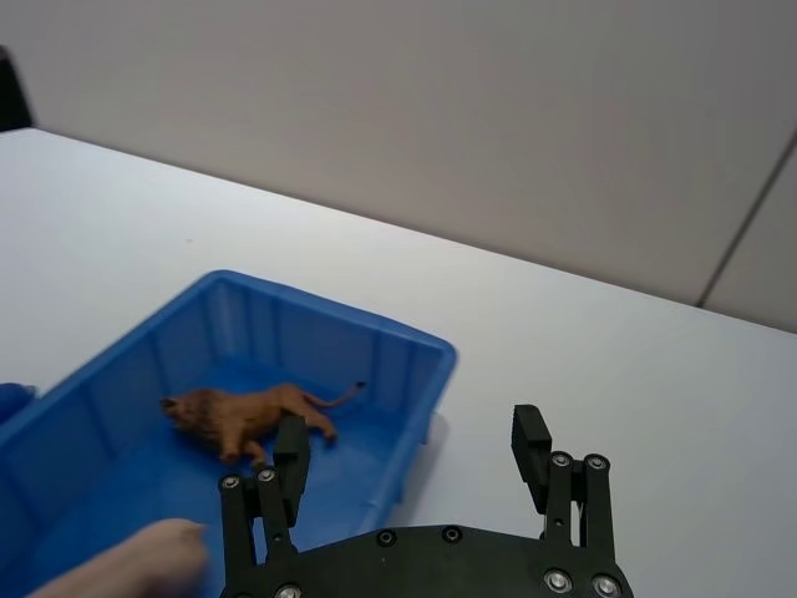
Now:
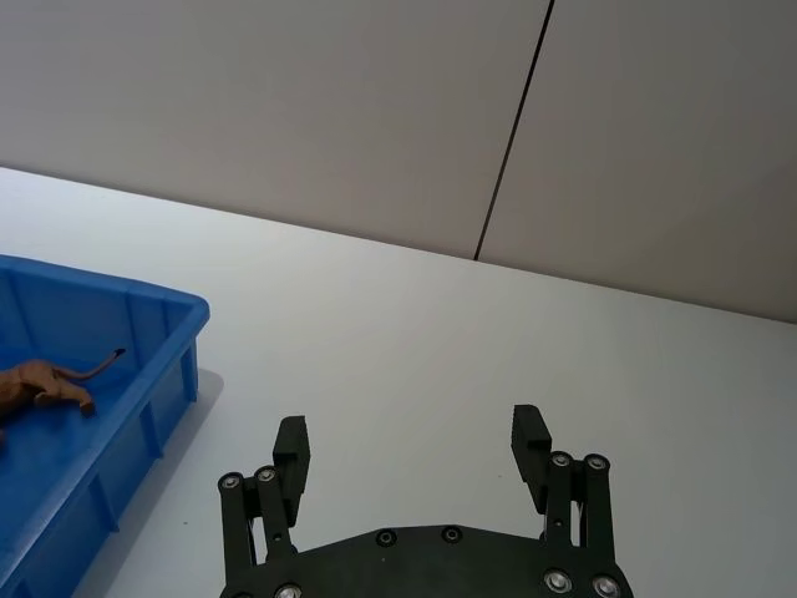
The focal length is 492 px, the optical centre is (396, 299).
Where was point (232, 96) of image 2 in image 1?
[455, 124]
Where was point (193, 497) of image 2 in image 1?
hidden
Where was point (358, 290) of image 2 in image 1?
[574, 335]
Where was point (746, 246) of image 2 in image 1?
out of view
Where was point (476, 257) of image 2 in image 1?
[700, 304]
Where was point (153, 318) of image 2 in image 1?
[398, 356]
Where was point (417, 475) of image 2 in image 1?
[671, 571]
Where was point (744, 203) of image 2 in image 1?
out of view
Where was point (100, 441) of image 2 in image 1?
[384, 499]
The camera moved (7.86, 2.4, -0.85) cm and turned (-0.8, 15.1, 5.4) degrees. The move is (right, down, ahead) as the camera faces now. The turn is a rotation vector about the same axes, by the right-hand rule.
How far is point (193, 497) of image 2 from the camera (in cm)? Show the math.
In image 1: hidden, so can't triangulate
Depth by eye ≈ 28.1 cm
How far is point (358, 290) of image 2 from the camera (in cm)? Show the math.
In image 1: (574, 335)
Lens distortion: small
With the camera's turn undone = (574, 335) rotated by (0.8, -15.1, -5.4) degrees = (439, 316)
Shift in x = 439 - 358 = 81 px
Pixels from centre = 439 - 396 = 43 px
Depth = (focal length * move right - pixels from centre * move ahead) / shift = (492 * 7.86 - 43 * (-0.85)) / 81 = (3867.12 - (-36.55)) / 81 = 3903.67 / 81 = 48.2 cm
